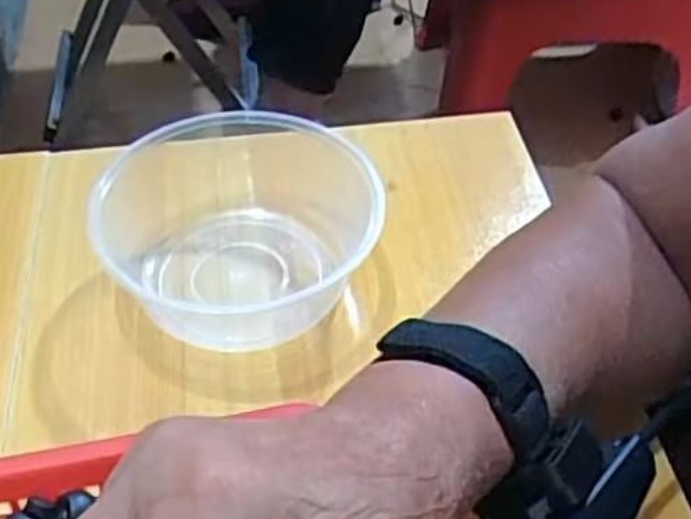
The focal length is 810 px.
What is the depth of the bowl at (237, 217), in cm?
41.8
